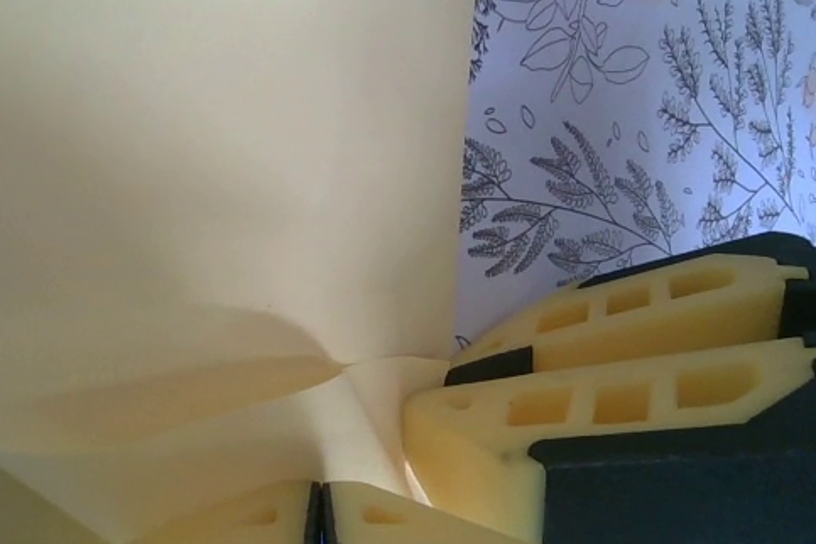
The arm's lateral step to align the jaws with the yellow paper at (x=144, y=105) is 0.024 meters to the left.
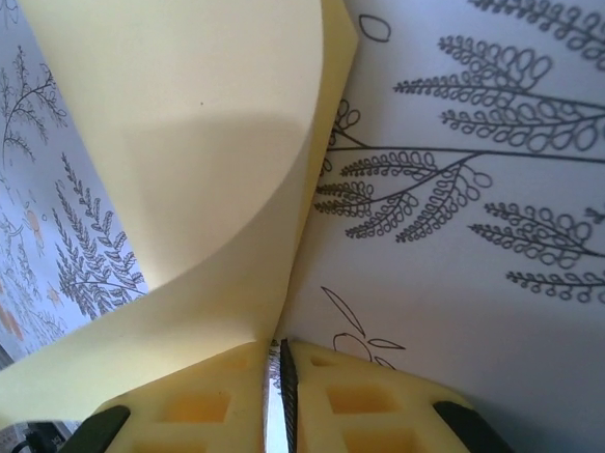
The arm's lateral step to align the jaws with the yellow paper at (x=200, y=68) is 0.016 meters to the left.
